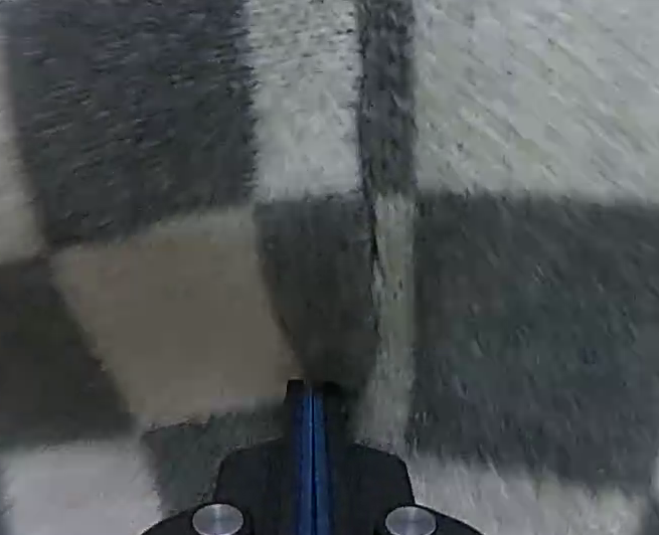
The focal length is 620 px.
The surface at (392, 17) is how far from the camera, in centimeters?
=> 11.0 centimeters
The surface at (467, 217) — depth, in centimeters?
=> 11.2 centimeters
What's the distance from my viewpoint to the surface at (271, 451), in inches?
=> 4.1 inches
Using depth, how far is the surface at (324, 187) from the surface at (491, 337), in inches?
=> 1.7 inches
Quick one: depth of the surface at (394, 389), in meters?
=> 0.121 meters
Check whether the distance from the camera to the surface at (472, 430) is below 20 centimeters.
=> yep
